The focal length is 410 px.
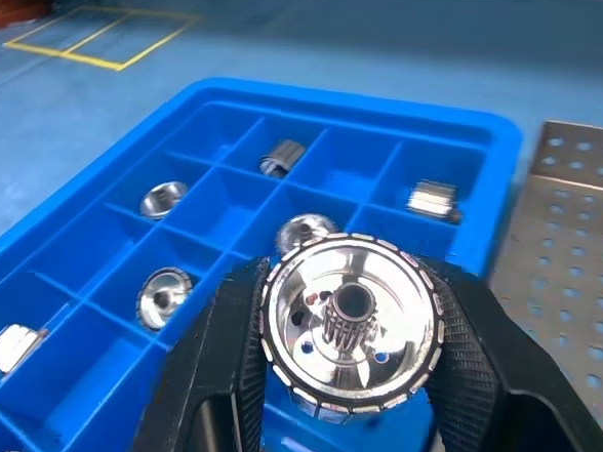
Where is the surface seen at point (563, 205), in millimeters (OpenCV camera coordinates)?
(158, -12, 247)

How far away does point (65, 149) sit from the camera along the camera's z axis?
0.417 metres

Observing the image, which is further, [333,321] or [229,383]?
[333,321]

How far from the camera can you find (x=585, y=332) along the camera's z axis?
0.195 m

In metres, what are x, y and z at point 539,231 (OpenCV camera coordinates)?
(0.137, 0.003, 0.237)

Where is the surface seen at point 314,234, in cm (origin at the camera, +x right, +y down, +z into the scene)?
(0.7, 0.5, 22.6)

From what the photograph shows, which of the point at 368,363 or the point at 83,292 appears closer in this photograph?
the point at 368,363

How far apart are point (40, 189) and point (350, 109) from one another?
0.981 feet

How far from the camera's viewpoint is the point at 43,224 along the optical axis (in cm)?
22.3

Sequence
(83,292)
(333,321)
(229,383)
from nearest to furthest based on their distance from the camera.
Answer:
1. (229,383)
2. (333,321)
3. (83,292)

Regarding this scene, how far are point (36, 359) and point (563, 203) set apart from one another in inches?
11.82

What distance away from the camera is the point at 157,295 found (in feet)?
0.713

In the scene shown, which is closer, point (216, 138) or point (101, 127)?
point (216, 138)

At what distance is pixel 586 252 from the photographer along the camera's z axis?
0.733 ft

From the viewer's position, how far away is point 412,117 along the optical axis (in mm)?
237

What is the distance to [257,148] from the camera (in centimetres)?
28.6

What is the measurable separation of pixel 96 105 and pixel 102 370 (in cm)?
37.0

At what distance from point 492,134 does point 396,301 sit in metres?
0.171

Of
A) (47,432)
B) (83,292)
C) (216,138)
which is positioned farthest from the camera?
(216,138)

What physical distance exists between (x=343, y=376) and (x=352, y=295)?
0.61 inches

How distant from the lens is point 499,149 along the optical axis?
0.691ft

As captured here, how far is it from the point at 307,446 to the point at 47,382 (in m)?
0.130

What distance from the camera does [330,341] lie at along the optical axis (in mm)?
81
